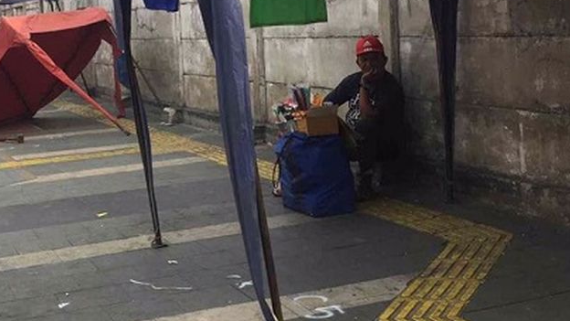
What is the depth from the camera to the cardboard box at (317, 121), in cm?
698.4
